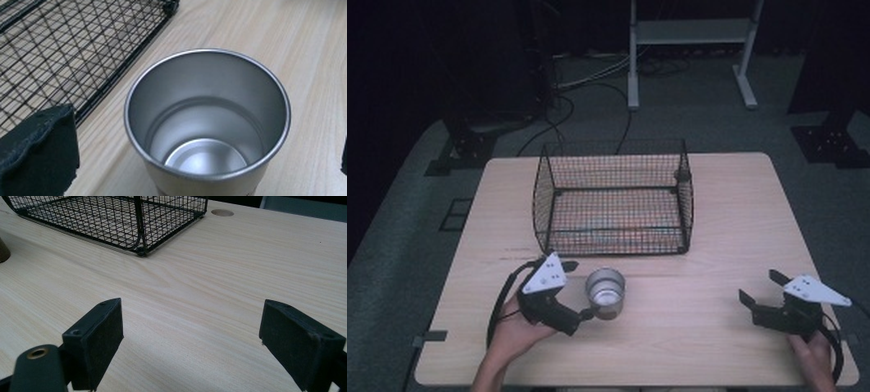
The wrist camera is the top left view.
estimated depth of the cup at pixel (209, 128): 20.4 centimeters
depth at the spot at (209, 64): 16.7 centimeters
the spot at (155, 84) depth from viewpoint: 16.4 centimeters
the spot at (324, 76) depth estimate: 25.1 centimeters
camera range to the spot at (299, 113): 22.9 centimeters
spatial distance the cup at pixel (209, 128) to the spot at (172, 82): 5.2 centimeters
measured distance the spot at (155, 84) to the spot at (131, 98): 2.4 centimeters
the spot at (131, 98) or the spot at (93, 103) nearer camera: the spot at (131, 98)
